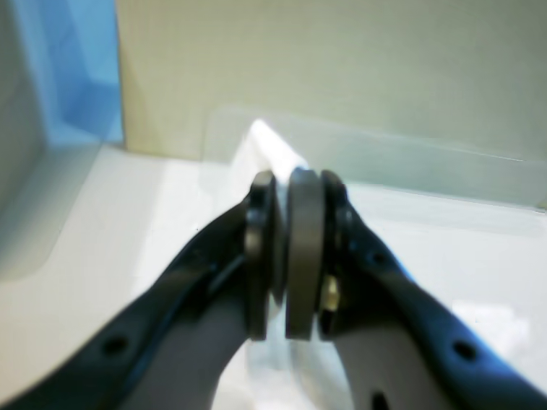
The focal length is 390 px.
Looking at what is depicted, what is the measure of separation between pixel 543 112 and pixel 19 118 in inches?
24.74

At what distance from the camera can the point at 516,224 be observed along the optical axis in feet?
1.957

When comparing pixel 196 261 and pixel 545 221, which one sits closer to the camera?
pixel 196 261

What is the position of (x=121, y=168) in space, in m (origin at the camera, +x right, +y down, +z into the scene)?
(-0.202, -0.048, 0.540)

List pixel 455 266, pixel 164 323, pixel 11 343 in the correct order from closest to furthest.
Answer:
pixel 164 323 < pixel 11 343 < pixel 455 266

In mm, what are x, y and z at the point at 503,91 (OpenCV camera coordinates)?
(279, -138, 462)

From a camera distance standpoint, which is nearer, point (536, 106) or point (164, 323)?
point (164, 323)

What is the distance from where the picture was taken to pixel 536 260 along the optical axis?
0.550 meters

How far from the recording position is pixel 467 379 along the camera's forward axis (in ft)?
0.183

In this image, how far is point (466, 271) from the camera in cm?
51.5

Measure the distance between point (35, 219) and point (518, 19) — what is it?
1.872 feet

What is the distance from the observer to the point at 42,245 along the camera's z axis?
17.39 inches

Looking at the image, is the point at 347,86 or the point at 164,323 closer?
the point at 164,323

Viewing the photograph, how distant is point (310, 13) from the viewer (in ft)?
1.347

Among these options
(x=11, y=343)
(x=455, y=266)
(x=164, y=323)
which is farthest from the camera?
(x=455, y=266)

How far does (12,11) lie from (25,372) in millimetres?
347

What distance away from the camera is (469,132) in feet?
1.667

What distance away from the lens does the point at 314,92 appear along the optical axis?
0.478 m

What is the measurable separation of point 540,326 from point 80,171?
24.54 inches

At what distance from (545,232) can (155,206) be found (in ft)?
1.938

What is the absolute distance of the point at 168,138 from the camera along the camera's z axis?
54.0cm

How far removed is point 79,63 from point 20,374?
0.444 meters

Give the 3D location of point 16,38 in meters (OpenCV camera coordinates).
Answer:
(-0.263, -0.171, 0.423)
